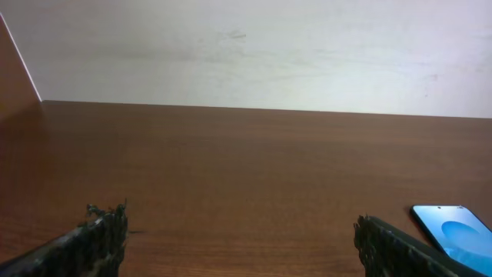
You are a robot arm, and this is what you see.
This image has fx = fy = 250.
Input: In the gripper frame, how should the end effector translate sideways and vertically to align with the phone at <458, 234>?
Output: Right: 25.4 centimetres, down: 16.1 centimetres.
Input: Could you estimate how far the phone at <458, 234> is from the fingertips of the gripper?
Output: Approximately 33.4 centimetres.
